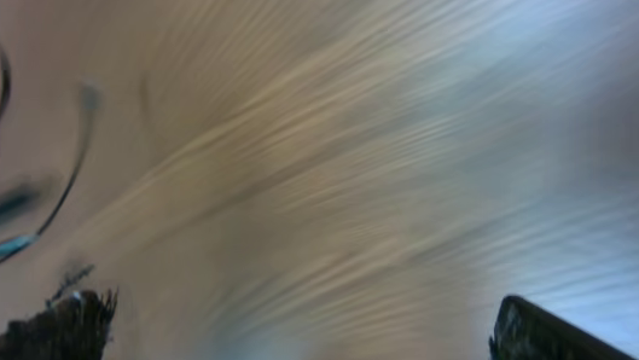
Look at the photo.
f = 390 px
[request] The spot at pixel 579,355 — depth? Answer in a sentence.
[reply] The spot at pixel 579,355 sits about 70 millimetres away.
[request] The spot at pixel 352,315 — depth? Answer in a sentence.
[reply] The spot at pixel 352,315 sits about 367 millimetres away.
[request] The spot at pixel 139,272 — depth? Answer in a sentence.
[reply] The spot at pixel 139,272 sits about 552 millimetres away.
